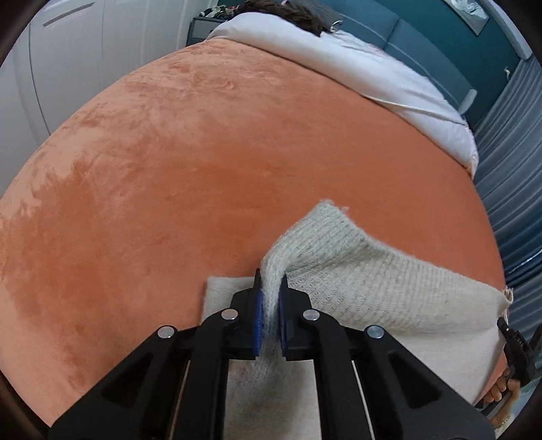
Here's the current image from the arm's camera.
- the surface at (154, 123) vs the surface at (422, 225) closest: The surface at (154, 123)
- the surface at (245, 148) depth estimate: 11 inches
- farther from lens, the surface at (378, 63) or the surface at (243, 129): The surface at (378, 63)
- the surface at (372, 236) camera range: 11 inches
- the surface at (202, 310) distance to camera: 7 inches
